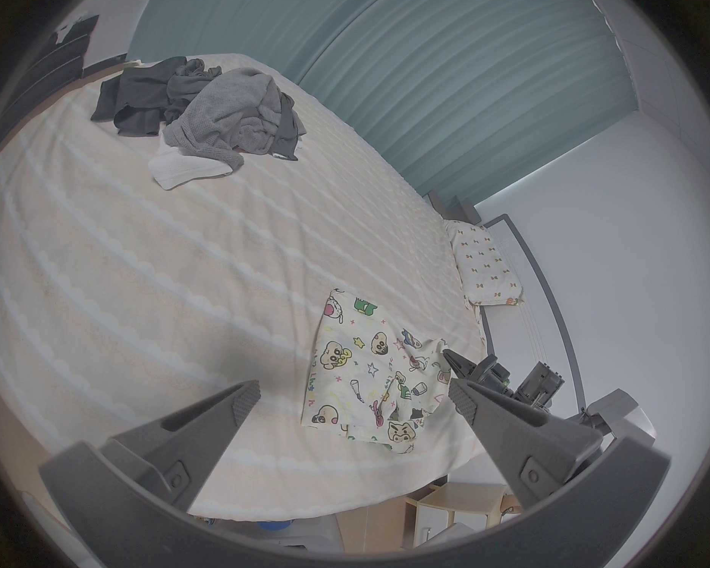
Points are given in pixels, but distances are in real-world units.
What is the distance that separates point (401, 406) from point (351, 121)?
1.557 metres

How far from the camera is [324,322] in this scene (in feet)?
1.009

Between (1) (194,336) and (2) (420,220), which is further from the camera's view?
(2) (420,220)

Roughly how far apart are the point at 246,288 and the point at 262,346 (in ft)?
0.276

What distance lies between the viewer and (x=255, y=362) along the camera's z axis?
224 mm

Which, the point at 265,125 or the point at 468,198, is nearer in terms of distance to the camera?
the point at 265,125

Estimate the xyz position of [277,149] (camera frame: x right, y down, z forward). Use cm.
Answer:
(-18.8, -32.7, 40.2)

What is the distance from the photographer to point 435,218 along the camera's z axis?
1194 millimetres

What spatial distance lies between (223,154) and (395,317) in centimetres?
48.1

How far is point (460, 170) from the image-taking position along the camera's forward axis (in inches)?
53.57

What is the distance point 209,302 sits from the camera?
21.4 cm

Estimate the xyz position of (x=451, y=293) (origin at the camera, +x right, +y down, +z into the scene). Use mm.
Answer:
(441, 41, 841)

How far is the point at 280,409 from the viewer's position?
0.715ft

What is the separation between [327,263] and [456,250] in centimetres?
101.8

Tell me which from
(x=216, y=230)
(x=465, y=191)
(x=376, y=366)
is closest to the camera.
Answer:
(x=216, y=230)

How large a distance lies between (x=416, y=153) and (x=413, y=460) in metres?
1.684

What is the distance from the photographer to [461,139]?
1.127 metres

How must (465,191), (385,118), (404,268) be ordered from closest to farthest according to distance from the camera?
(404,268), (385,118), (465,191)

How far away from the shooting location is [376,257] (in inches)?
20.37

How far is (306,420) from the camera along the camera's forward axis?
22.3cm

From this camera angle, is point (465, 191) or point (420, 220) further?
point (465, 191)

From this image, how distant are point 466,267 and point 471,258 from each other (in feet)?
0.305

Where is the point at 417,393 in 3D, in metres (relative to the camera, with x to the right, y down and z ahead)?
(0.128, 0.224, 0.361)
